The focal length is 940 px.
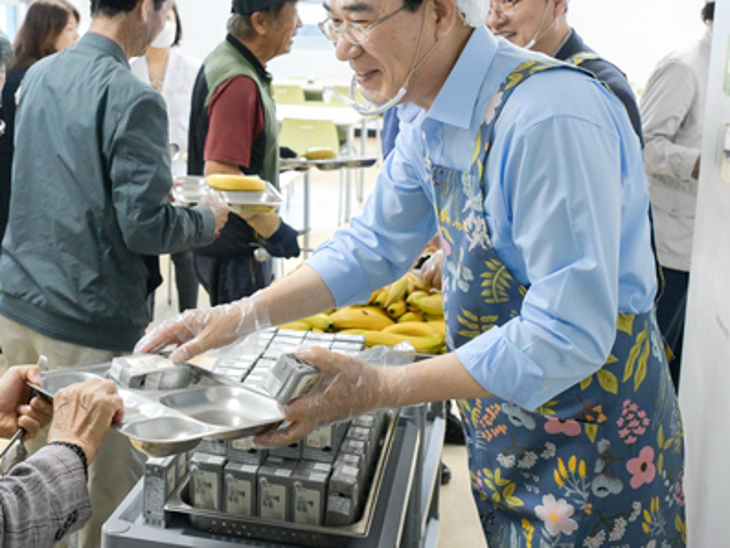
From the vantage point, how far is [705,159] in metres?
2.45

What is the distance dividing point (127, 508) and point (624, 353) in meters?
0.84

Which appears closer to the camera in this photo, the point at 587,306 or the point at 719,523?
the point at 587,306

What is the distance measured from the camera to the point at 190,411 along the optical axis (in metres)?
1.43

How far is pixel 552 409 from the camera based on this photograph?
1430 millimetres

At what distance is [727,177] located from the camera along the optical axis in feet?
7.05

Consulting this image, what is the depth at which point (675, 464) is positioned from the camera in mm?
1557

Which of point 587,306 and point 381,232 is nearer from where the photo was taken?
point 587,306

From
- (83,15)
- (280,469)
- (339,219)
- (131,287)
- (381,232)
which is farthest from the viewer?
(83,15)

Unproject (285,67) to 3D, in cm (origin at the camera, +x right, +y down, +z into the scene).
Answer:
(-103, -270, 1208)

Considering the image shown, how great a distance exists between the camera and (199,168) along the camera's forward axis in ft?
9.94

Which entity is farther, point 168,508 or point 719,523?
point 719,523

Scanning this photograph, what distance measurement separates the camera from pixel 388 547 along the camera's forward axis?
1514mm

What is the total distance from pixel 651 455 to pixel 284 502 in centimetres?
55

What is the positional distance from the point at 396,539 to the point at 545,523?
24cm

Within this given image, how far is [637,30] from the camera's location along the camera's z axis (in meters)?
11.4

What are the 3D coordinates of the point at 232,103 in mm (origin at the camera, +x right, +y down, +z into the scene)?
(-379, -487, 2645)

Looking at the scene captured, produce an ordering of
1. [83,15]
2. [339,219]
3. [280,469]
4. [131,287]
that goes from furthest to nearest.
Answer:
1. [83,15]
2. [339,219]
3. [131,287]
4. [280,469]

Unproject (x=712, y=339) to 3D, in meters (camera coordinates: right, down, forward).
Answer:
(0.79, 0.14, 2.32)

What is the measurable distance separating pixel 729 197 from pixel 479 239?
1003 millimetres

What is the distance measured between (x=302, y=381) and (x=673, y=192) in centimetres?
241

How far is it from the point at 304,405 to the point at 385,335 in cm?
114

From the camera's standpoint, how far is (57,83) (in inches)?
80.3
